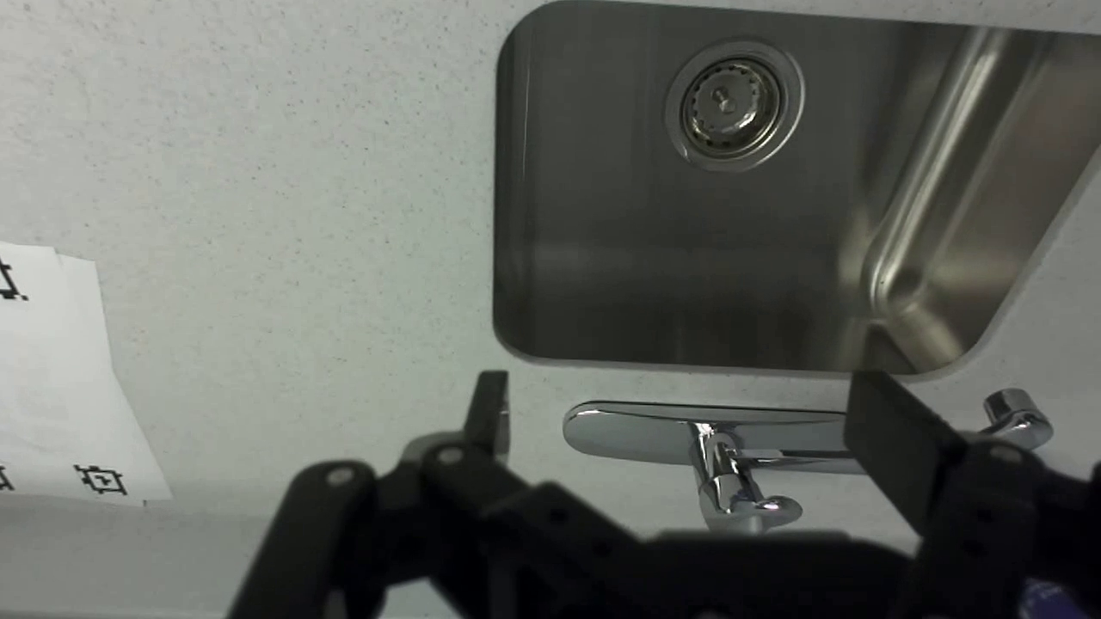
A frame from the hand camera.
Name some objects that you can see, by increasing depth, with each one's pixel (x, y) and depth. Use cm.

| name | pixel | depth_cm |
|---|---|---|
| chrome faucet | [722, 446] | 52.0 |
| white paper sheet | [69, 428] | 54.5 |
| metal sink strainer | [733, 105] | 55.1 |
| stainless steel sink | [675, 185] | 58.0 |

